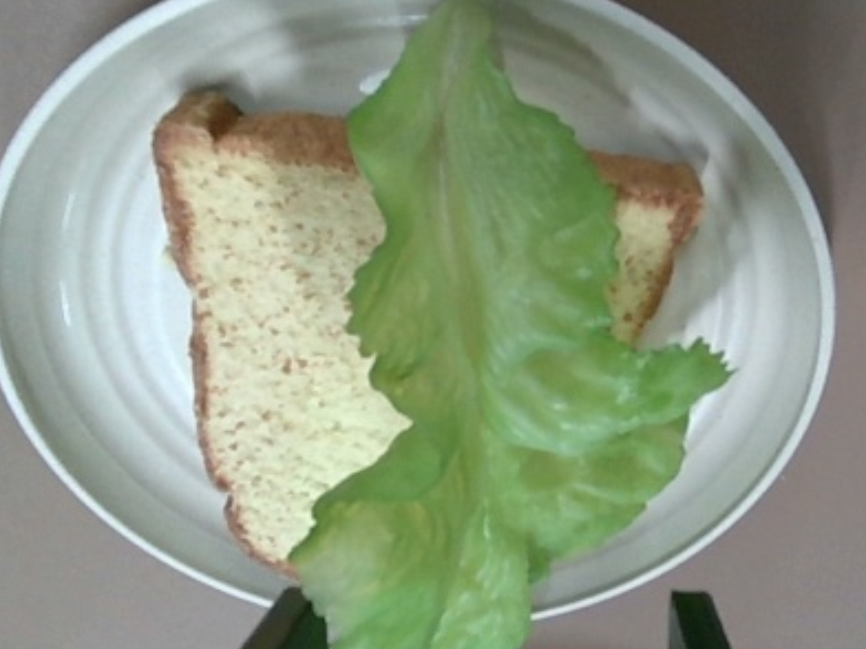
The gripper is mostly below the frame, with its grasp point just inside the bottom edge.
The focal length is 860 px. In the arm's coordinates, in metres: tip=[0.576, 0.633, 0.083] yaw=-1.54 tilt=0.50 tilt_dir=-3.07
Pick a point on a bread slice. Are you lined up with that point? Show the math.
Bread slice: at (268, 199)
Going straight down, the gripper lands at: (503, 619)
Offset right in the picture ~ -0.048 m
Offset up in the picture ~ 0.061 m
Picture right, in the arm's axes = (cos(yaw), sin(yaw)) = (cos(-1.54), sin(-1.54)) = (0.031, -1.000)
Picture up, in the arm's axes = (-sin(yaw), cos(yaw)) = (1.000, 0.031)
Move = offset right * picture right + offset up * picture up = -0.048 * (0.031, -1.000) + 0.061 * (1.000, 0.031) = (0.060, 0.050) m
Target = tip + move = (0.576, 0.633) + (0.060, 0.050) = (0.636, 0.683) m
Length of the move = sqrt(0.060**2 + 0.050**2) = 0.078 m
Lined up (within 0.02 m)? 0.078 >= 0.02, so no
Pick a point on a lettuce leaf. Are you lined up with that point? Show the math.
Lettuce leaf: at (542, 438)
Going straight down, the gripper lands at: (503, 619)
Offset right in the picture ~ 0.008 m
Offset up in the picture ~ 0.039 m
Picture right, in the arm's axes = (cos(yaw), sin(yaw)) = (cos(-1.54), sin(-1.54)) = (0.031, -1.000)
Picture up, in the arm's axes = (-sin(yaw), cos(yaw)) = (1.000, 0.031)
Move = offset right * picture right + offset up * picture up = 0.008 * (0.031, -1.000) + 0.039 * (1.000, 0.031) = (0.039, -0.007) m
Target = tip + move = (0.576, 0.633) + (0.039, -0.007) = (0.615, 0.626) m
Length of the move = sqrt(0.039**2 + (-0.007)**2) = 0.040 m
Lined up (within 0.02 m)? 0.040 >= 0.02, so no
